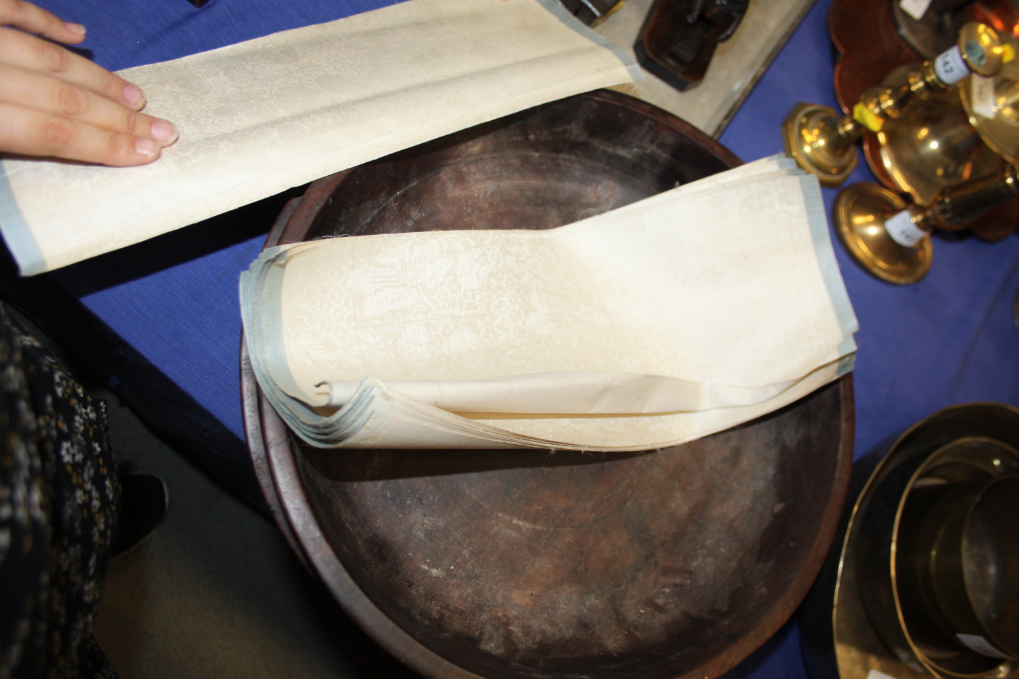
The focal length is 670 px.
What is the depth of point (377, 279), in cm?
37.1
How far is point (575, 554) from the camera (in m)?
0.403
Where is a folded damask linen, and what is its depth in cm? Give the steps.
Pixel: (556, 326)
Opposite edges: (251, 356), (842, 290)
Apparent size = √((842 − 251)² + (356 − 290)²) = 595 px
Actual size ≈ 36.3 cm
Depth = focal length × actual size / apparent size = 670 × 36.3 / 595 = 40.9 cm
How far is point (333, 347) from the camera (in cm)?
35.1
